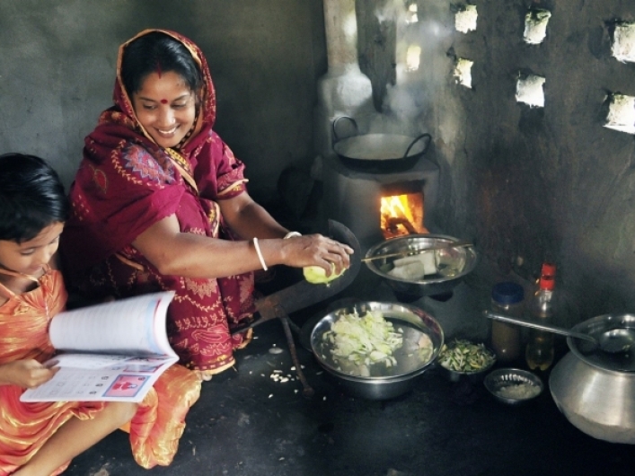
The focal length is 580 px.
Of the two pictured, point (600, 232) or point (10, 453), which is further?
point (600, 232)

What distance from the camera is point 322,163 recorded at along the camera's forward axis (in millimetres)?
5231

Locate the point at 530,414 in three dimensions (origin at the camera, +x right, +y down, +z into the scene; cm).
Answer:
(108, 89, 292)

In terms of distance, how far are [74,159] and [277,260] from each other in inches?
122

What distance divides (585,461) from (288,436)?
1.39m

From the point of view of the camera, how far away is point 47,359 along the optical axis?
8.28 feet

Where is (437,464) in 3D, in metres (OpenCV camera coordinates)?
(0.55, 1.04, 2.67)

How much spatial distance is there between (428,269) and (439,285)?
0.27 meters

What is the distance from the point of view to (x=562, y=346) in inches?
132

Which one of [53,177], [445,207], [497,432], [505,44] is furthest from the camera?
[445,207]

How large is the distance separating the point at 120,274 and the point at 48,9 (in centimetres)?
267

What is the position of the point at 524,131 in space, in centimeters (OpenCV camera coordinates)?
(121, -62, 336)

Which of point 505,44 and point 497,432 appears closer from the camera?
point 497,432

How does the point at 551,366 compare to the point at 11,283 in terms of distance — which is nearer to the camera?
the point at 11,283

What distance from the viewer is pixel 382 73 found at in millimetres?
4937

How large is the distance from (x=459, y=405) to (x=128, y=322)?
1.73 meters

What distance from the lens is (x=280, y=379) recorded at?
335cm

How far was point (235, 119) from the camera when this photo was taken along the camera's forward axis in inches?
213

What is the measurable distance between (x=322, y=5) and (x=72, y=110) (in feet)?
7.69

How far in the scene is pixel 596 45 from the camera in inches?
108

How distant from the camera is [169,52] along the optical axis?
8.67 feet

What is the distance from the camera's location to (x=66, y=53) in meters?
4.65

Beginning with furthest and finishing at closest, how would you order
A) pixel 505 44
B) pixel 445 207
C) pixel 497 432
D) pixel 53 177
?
pixel 445 207 > pixel 505 44 > pixel 497 432 > pixel 53 177
